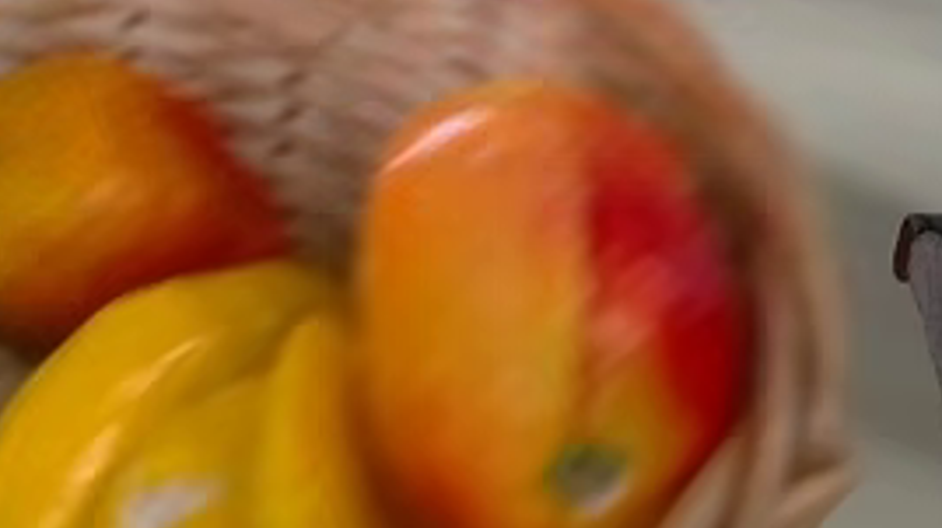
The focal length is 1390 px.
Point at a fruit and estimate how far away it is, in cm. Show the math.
Pixel: (555, 330)
Edge pixels: (364, 352), (751, 326)
Apparent span = √((751 - 364)² + (352 - 326)²) = 388 px
True span ≈ 5.1 cm
Distance = focal length × true span / apparent span = 1390 × 5.1 / 388 = 18.3 cm
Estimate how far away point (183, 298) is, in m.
0.239
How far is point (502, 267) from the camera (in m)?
0.175
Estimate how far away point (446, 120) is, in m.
0.198
